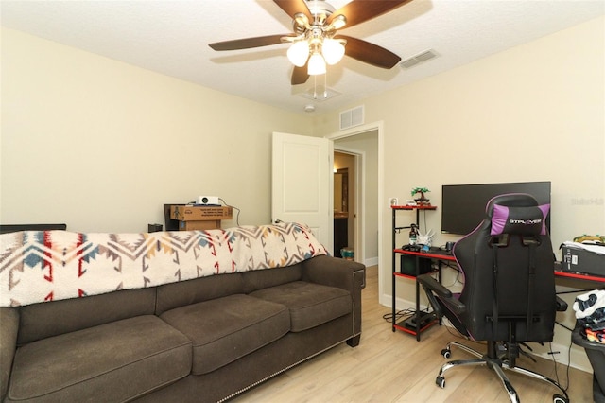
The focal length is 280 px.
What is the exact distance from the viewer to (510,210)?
4.99 feet

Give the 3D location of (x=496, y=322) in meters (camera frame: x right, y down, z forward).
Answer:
(1.12, 0.70, 1.64)

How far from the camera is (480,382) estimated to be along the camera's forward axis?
1908 mm

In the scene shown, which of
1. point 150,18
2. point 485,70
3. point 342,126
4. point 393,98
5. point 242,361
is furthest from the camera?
point 342,126

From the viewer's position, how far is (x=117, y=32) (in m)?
2.29

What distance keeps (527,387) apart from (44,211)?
12.7 ft

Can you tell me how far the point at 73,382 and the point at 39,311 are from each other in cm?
66

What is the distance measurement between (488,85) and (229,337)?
117 inches

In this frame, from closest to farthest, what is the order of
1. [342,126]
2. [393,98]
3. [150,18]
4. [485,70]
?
[150,18], [485,70], [393,98], [342,126]

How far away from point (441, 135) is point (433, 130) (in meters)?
0.12

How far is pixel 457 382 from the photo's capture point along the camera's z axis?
1.92 m

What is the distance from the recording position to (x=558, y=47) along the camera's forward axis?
87.7 inches

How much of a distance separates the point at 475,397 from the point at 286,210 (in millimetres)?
2662

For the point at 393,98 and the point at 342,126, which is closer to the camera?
the point at 393,98

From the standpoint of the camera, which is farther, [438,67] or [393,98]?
[393,98]

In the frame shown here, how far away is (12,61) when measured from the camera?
2.27 m

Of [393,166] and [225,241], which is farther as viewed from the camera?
[393,166]

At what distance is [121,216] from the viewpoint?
279 cm

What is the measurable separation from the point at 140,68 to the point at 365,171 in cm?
395

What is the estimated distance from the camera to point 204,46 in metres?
2.50

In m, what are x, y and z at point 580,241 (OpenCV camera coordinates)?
(1.92, 0.28, 1.95)

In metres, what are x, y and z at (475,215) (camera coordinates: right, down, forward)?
(1.54, 0.12, 2.52)

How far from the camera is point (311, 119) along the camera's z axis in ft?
14.6
